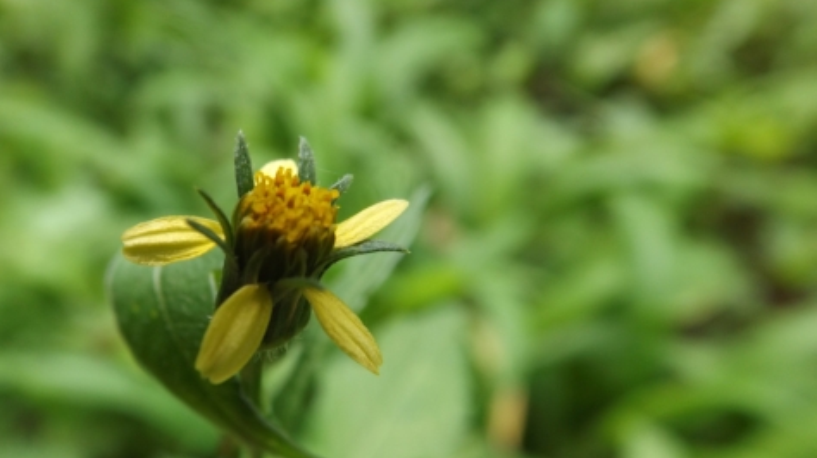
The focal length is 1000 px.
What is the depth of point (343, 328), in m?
0.073
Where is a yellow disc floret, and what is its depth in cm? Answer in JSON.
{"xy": [290, 209], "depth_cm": 7.5}
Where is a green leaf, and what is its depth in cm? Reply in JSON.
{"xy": [176, 343], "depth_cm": 7.7}
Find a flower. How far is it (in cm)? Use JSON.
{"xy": [273, 260], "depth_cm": 7.5}
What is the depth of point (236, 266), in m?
0.076
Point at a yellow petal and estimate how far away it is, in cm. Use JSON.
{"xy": [235, 333], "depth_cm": 7.1}
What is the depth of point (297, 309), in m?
0.077
